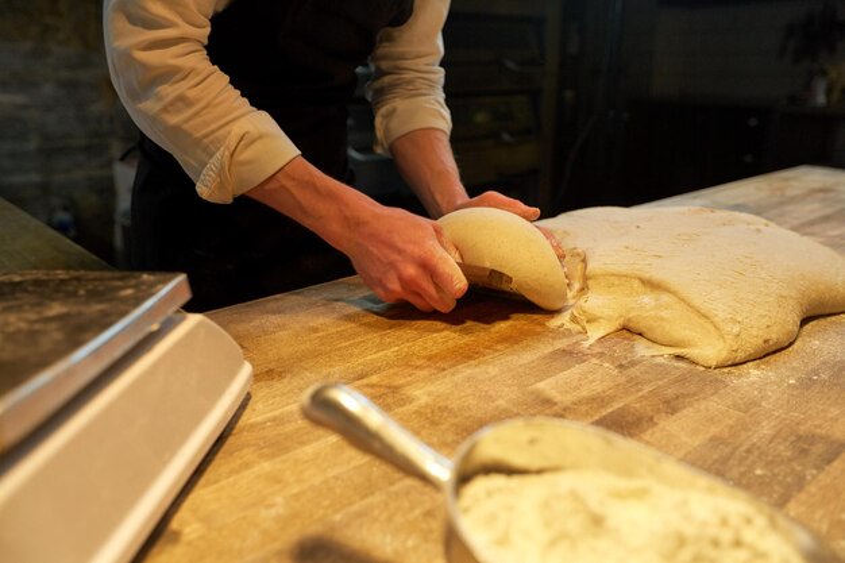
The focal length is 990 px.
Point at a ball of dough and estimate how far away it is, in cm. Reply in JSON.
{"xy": [509, 251], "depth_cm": 106.8}
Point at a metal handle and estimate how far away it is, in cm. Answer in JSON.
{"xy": [374, 432], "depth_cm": 67.7}
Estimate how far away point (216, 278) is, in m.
1.281
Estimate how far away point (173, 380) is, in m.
0.782
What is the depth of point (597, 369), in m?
0.976
